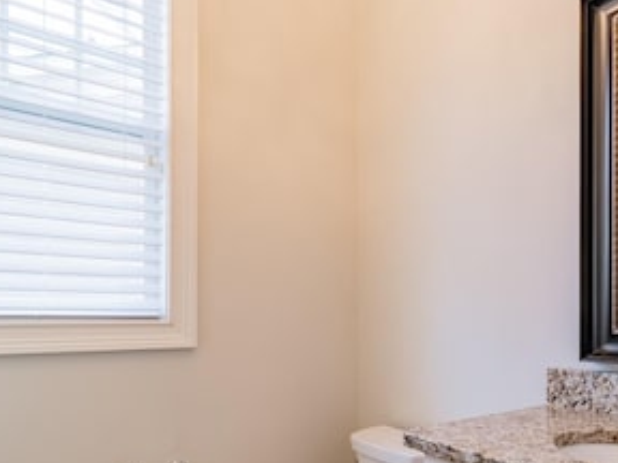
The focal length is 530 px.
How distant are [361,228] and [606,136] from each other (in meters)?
1.03

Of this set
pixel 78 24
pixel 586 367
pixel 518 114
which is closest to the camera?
pixel 586 367

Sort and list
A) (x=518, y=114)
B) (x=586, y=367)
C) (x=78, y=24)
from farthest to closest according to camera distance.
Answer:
(x=78, y=24) → (x=518, y=114) → (x=586, y=367)

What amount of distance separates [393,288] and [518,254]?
22.1 inches

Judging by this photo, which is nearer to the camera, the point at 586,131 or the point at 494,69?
the point at 586,131

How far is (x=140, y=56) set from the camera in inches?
72.6

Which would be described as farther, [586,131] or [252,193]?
[252,193]

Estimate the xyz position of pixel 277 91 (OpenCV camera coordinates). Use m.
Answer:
(-0.09, -0.48, 2.05)

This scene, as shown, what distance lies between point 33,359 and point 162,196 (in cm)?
60

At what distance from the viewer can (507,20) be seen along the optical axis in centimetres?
158

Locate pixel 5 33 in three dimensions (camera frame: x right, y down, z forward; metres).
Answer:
(-0.79, -0.50, 1.67)

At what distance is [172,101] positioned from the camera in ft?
6.01

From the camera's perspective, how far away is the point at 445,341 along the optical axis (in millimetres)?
1649

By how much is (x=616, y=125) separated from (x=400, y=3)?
1.04m

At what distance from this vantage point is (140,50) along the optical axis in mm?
1849

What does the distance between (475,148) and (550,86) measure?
28 centimetres

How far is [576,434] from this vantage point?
957mm

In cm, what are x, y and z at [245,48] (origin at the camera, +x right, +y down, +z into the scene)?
(-19, -61, 201)

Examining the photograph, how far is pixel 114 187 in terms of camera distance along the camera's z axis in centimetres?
175

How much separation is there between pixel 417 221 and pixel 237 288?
2.18ft

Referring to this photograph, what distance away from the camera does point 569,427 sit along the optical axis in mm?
994

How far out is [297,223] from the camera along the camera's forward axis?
2.02 meters
